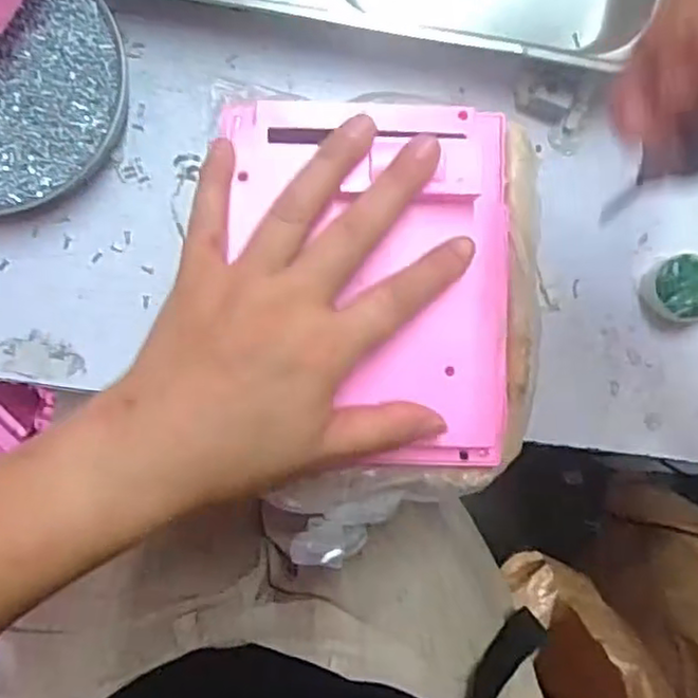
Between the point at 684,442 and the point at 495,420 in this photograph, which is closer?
the point at 495,420

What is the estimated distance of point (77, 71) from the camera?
13.31 inches

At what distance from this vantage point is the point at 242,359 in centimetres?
26.1

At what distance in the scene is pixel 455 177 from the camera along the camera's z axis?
0.971ft

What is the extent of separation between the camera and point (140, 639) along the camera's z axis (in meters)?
0.428

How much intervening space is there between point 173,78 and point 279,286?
6.25 inches

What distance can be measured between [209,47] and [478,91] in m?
0.144

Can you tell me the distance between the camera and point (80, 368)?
1.176 feet

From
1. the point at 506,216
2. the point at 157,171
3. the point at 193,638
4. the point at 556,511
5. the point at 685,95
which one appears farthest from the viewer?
the point at 556,511

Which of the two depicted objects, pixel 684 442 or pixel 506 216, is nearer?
pixel 506 216

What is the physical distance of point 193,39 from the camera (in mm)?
357

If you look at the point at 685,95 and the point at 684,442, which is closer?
the point at 685,95

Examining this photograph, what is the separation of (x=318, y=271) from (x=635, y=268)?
0.184 m

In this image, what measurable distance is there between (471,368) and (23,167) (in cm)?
24.0

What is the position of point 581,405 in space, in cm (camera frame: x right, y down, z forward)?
(11.7, 2.8, 37.2)

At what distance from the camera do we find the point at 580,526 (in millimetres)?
1032

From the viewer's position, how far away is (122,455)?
254mm

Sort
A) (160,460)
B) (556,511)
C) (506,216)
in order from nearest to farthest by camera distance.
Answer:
(160,460), (506,216), (556,511)

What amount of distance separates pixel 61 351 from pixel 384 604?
0.244 meters

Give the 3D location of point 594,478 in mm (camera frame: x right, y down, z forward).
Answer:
(343, 181, 1039)

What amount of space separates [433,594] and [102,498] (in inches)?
10.23

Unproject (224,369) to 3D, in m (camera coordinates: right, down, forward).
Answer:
(-0.047, 0.008, 0.261)

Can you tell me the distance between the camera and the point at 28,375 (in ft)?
1.173
